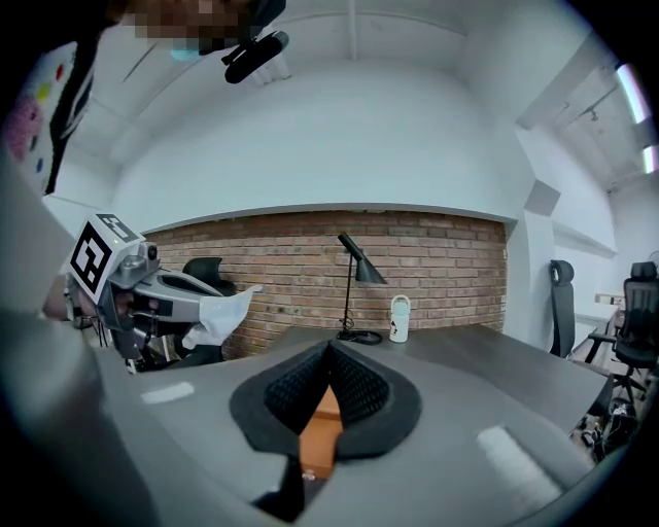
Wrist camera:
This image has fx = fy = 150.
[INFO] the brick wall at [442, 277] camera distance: 80 centimetres
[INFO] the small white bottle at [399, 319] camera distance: 68 centimetres
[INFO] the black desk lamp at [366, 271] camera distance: 70 centimetres
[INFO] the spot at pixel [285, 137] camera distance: 84 centimetres
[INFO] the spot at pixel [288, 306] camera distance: 92 centimetres
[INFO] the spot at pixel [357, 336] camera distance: 72 centimetres
